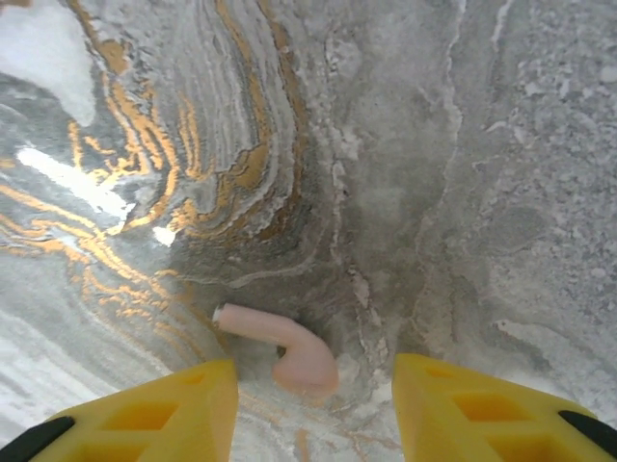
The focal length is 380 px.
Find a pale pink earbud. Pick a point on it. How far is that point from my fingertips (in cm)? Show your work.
Where the fingertips would meet: pixel (314, 373), depth ≈ 9.3 cm
Pale pink earbud: pixel (294, 351), depth ≈ 9.0 cm
Forward = object depth − fingertip depth = 9.0 − 9.3 = -0.3 cm
Right of the fingertips ≈ -0.5 cm
Down from the fingertips ≈ -0.7 cm
Total distance = √(forward² + right² + down²) = √((-0.3)² + (-0.5)² + (-0.7)²) = 0.9 cm
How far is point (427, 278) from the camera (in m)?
0.085
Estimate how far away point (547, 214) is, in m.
0.078
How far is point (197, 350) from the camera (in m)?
0.094
